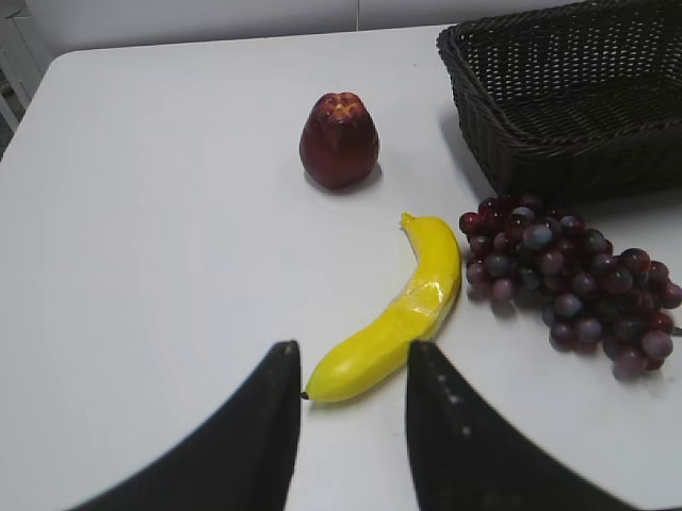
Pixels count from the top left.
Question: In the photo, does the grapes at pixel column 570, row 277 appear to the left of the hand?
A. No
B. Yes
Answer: A.

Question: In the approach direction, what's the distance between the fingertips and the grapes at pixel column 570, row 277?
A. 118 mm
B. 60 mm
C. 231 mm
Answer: C.

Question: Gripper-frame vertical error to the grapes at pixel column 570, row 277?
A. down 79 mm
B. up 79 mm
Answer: A.

